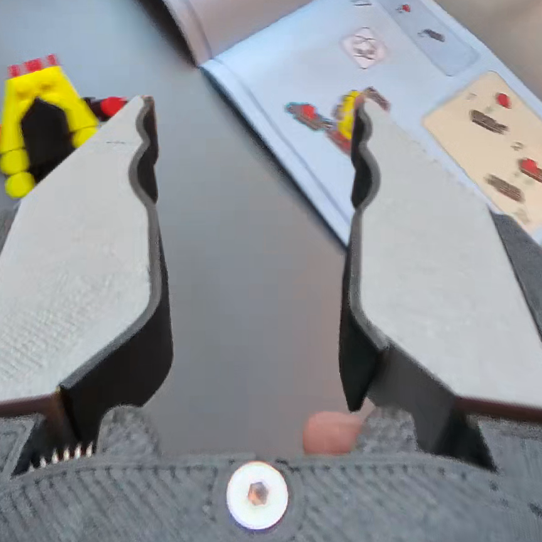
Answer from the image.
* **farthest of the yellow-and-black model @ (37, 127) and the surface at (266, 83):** the surface at (266, 83)
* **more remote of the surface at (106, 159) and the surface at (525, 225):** the surface at (525, 225)
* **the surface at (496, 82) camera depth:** 7.9 in
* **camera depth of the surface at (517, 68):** 8.1 in
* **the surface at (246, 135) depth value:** 7.5 in
